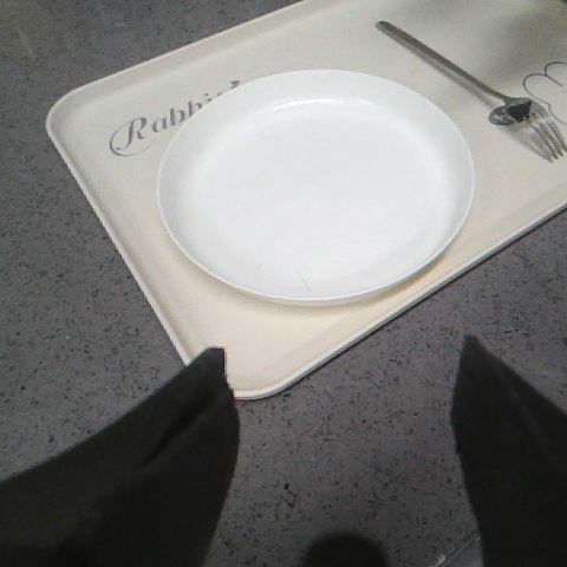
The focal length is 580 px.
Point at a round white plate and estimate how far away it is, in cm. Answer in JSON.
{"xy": [317, 186], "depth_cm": 35.5}
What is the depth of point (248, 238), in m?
0.33
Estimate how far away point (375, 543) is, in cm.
24.1
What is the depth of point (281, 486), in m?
0.26
